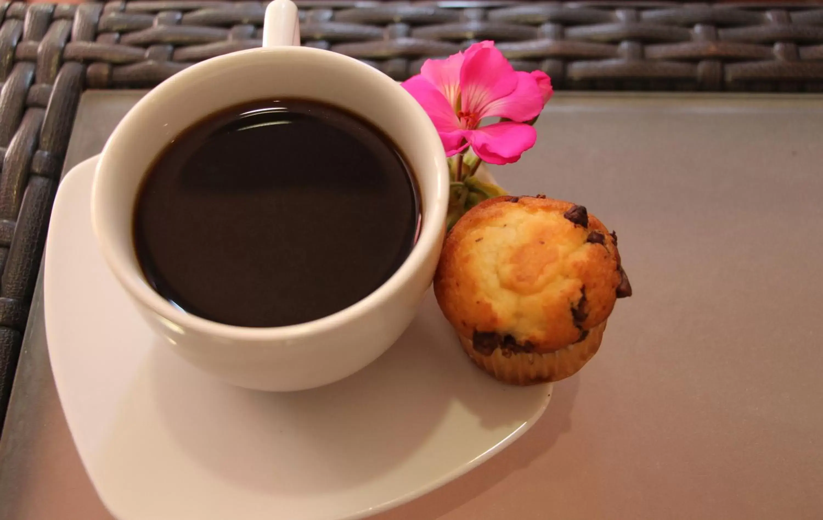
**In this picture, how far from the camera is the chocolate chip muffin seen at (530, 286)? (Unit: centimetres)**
Approx. 24.7 cm

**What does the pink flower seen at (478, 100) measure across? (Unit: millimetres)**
Approx. 39 mm

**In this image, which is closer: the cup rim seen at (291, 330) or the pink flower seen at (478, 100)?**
The cup rim

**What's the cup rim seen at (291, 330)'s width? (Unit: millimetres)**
Approx. 88 mm

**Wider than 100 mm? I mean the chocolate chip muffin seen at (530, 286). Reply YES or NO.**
NO

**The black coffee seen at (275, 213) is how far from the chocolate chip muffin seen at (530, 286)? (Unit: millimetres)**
Approx. 76 mm

